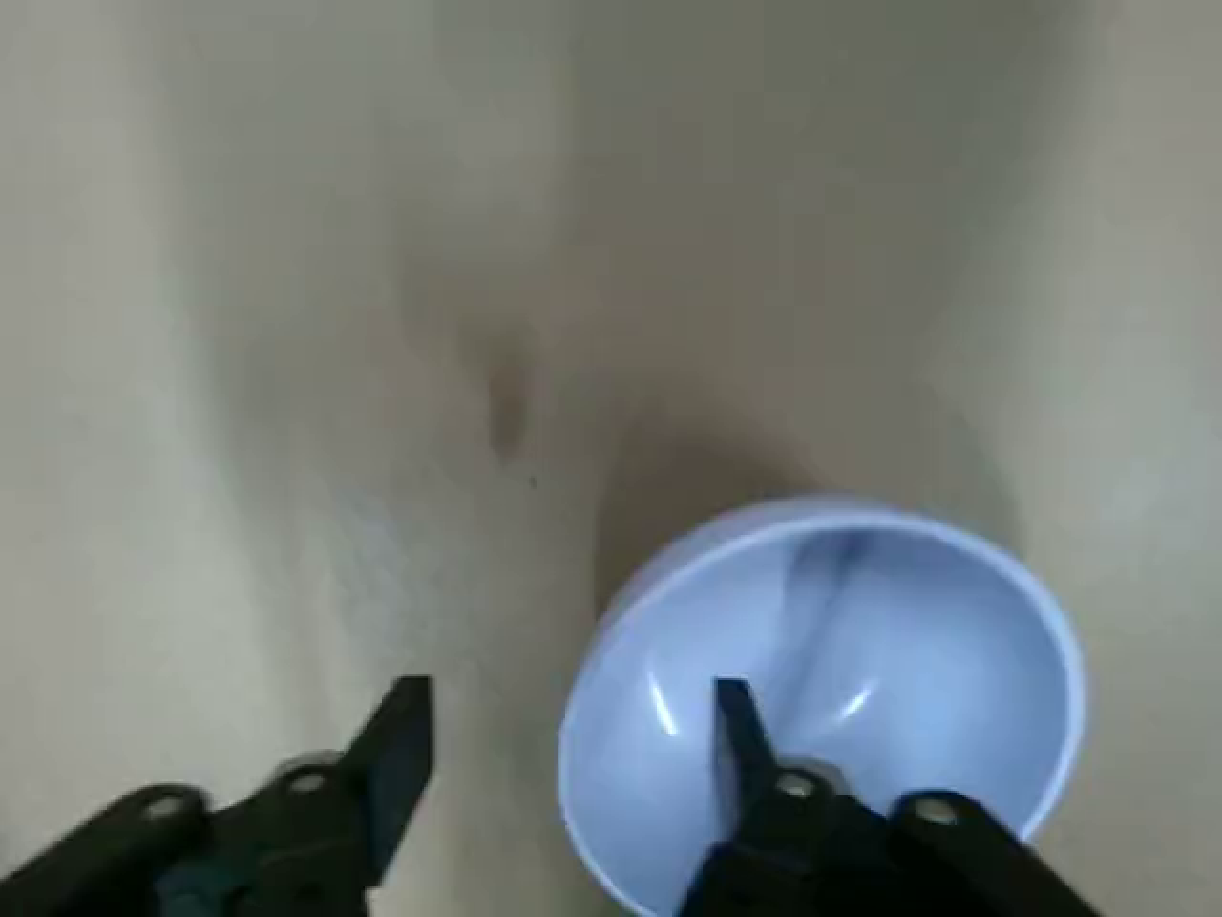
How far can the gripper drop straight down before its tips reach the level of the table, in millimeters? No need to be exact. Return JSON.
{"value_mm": 87}
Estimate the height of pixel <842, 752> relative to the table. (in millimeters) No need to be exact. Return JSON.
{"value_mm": 16}
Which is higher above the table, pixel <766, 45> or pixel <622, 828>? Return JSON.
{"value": "pixel <622, 828>"}
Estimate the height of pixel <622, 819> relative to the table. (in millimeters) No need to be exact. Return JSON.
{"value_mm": 41}
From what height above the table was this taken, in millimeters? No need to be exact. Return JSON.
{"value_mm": 221}
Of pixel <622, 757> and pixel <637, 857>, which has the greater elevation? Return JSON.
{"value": "pixel <637, 857>"}
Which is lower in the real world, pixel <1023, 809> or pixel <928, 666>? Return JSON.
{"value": "pixel <928, 666>"}
